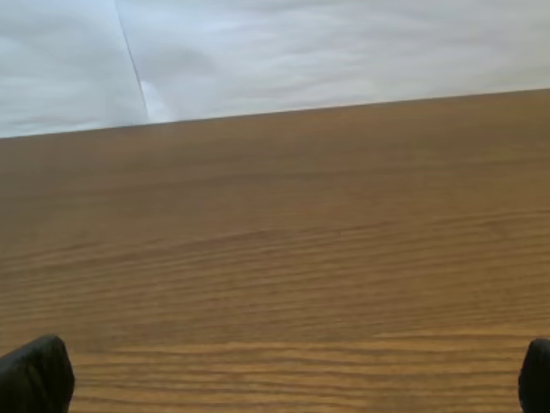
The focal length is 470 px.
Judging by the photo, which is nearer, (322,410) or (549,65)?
(322,410)

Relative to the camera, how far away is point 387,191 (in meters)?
0.434

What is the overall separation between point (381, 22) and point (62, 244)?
1.396ft

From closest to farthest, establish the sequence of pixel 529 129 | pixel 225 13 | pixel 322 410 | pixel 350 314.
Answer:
1. pixel 322 410
2. pixel 350 314
3. pixel 529 129
4. pixel 225 13

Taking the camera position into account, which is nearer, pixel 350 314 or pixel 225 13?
pixel 350 314

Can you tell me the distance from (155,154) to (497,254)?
0.392m

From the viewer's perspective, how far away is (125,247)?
0.415m

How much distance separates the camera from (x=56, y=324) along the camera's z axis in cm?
34.5

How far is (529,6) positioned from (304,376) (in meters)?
0.500

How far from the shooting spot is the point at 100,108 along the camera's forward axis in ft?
2.106

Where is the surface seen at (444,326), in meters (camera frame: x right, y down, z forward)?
(0.109, 0.077, 0.295)

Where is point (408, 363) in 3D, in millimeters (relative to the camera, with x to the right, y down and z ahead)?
(81, 95, 277)

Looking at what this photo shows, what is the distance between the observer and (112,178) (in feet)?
1.728

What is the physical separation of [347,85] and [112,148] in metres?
0.306

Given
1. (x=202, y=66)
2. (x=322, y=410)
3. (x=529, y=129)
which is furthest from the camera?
(x=202, y=66)

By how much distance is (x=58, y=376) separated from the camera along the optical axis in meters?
0.098

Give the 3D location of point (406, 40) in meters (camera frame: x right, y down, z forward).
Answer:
(0.159, -0.200, 0.565)

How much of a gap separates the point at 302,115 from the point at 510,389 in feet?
1.385

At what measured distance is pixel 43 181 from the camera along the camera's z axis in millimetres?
541

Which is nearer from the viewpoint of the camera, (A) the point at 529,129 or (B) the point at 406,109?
(A) the point at 529,129

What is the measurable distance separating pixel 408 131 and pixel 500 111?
11.7cm

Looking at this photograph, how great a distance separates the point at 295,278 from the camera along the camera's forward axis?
35.2cm

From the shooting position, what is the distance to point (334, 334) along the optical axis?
11.91 inches
